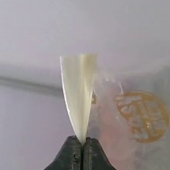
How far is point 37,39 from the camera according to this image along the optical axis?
693 mm

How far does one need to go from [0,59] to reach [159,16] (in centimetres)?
47.3

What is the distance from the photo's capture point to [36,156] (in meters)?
1.01

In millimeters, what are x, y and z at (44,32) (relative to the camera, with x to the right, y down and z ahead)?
(-82, -107, 661)

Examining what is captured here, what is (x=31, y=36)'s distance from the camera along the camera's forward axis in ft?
2.26

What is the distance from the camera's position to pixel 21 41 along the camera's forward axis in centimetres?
72.0

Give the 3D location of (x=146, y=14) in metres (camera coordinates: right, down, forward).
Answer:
(0.103, -0.117, 0.537)

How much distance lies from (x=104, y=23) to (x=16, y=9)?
161 millimetres

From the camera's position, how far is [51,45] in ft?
2.35

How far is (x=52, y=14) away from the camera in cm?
58.5

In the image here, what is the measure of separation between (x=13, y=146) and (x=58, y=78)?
26.9cm

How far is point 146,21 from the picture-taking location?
557 millimetres

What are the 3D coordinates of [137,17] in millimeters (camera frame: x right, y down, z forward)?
(90, -115, 550)

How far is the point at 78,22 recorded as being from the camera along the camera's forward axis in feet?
1.95

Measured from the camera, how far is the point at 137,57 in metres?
0.71
